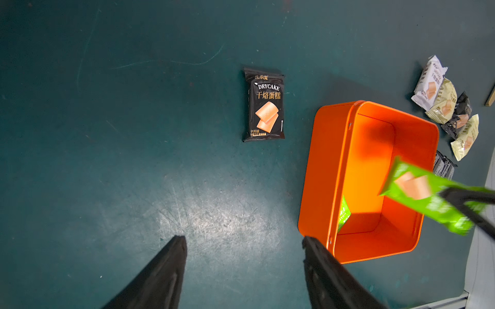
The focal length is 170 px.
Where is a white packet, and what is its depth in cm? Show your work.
Pixel: (430, 80)
Endpoints: (420, 106), (439, 60)
Size in pixels = sqrt((439 - 420)^2 + (106 - 60)^2) = 50 px
True size ≈ 8.6 cm
Depth = focal length * true size / size in pixels = 170 * 8.6 / 50 = 29.2 cm
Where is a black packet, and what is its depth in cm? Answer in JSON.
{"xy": [265, 92], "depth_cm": 19.2}
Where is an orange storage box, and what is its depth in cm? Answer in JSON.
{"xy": [363, 132], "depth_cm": 27.2}
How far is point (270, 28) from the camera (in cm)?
20.3
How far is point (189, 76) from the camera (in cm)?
17.7
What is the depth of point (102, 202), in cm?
16.1
